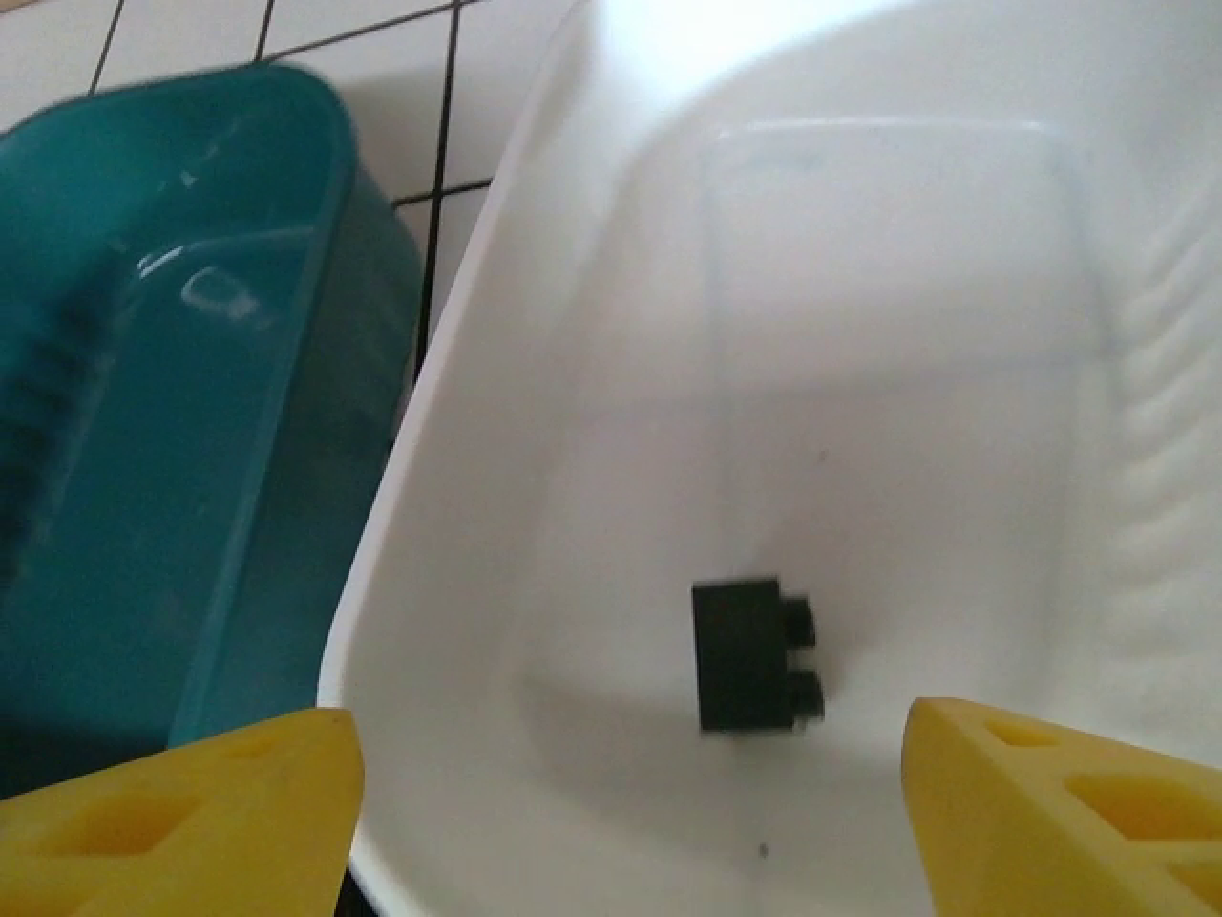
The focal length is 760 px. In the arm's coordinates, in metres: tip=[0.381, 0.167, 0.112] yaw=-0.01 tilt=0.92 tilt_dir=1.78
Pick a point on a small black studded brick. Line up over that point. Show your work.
Small black studded brick: at (751, 658)
Spot straight below the gripper: (739, 773)
Error right in the picture ~ 0.009 m
Error up in the picture ~ 0.021 m
Picture right, in the arm's axes = (cos(yaw), sin(yaw)) = (cos(-0.01), sin(-0.01)) = (1.000, -0.010)
Picture up, in the arm's axes = (-sin(yaw), cos(yaw)) = (0.010, 1.000)
Move = error right * picture right + error up * picture up = 0.009 * (1.000, -0.010) + 0.021 * (0.010, 1.000) = (0.009, 0.021) m
New position = tip + move = (0.381, 0.167) + (0.009, 0.021) = (0.390, 0.188) m
Length of the move = sqrt(0.009**2 + 0.021**2) = 0.023 m
Lined up to begin with (within 0.02 m)? 0.023 >= 0.02, so no
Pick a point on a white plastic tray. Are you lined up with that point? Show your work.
White plastic tray: at (898, 287)
Spot straight below the gripper: (739, 773)
Error right in the picture ~ 0.056 m
Error up in the picture ~ 0.124 m
Picture right, in the arm's axes = (cos(yaw), sin(yaw)) = (cos(-0.01), sin(-0.01)) = (1.000, -0.010)
Picture up, in the arm's axes = (-sin(yaw), cos(yaw)) = (0.010, 1.000)
Move = error right * picture right + error up * picture up = 0.056 * (1.000, -0.010) + 0.124 * (0.010, 1.000) = (0.057, 0.123) m
New position = tip + move = (0.381, 0.167) + (0.057, 0.123) = (0.438, 0.290) m
Length of the move = sqrt(0.057**2 + 0.123**2) = 0.136 m
Lined up (within 0.02 m)? 0.136 >= 0.02, so no
